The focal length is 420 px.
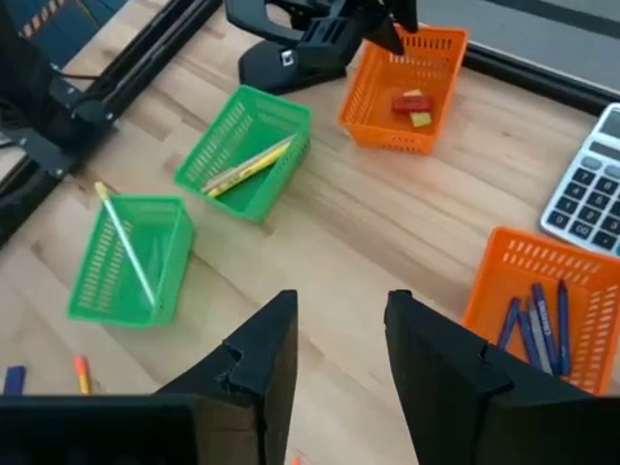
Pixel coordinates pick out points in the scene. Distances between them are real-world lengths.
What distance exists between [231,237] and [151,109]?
0.266 meters

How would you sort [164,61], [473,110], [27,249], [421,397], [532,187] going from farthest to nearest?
[164,61] → [27,249] → [473,110] → [532,187] → [421,397]

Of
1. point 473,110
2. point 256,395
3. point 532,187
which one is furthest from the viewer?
point 473,110

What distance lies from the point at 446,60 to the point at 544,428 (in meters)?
0.539

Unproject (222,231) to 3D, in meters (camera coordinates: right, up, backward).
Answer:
(-0.108, 0.001, -0.519)

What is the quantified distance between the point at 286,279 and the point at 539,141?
324 mm

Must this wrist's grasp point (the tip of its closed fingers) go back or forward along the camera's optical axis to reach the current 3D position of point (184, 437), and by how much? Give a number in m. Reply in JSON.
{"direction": "back", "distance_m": 0.074}

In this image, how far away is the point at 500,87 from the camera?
50.7 centimetres

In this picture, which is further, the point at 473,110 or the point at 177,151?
the point at 177,151

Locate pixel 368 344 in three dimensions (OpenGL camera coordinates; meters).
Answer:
(0.060, -0.115, -0.429)

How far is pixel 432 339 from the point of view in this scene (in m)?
0.078

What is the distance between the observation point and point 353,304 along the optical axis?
0.448 meters

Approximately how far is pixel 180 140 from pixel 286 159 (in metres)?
0.192

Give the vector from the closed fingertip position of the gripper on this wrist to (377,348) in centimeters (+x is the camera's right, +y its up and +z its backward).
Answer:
(5.9, -9.8, -31.6)

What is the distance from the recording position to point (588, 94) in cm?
46.1

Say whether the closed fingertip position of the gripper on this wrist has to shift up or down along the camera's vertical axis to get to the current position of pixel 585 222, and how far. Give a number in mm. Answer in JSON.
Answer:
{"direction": "up", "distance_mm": 29}

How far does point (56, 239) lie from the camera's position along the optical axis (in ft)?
1.895

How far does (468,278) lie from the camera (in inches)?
16.96

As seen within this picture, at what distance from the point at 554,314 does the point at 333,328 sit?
21.4 cm

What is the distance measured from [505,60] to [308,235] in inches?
12.42

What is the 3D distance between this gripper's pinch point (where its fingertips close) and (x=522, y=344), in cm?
35.4

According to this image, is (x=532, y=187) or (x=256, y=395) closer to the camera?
(x=256, y=395)

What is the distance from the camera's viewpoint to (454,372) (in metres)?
0.069

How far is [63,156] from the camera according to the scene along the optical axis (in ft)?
1.967

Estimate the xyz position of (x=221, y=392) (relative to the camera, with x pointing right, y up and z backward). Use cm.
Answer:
(-1.2, -2.2, -5.8)

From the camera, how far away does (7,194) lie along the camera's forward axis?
61.3 centimetres

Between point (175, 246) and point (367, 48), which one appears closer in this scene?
point (175, 246)
